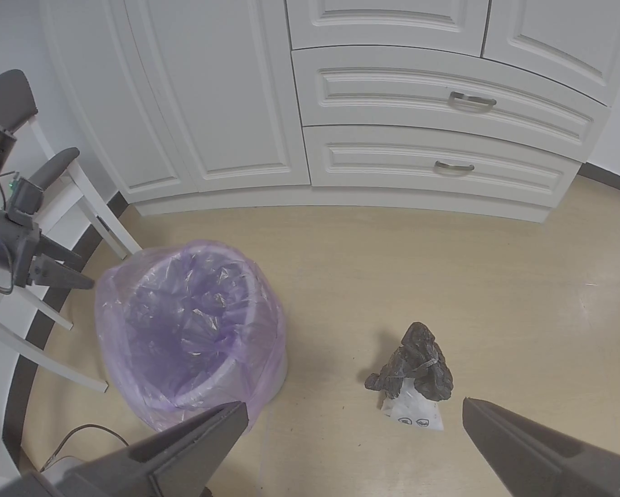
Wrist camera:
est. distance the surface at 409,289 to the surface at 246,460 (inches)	19.5
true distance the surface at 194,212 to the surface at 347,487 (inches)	37.6
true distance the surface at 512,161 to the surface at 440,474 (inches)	29.4
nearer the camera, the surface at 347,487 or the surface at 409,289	surface at 347,487
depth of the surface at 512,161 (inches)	19.0
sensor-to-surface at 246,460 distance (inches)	12.7
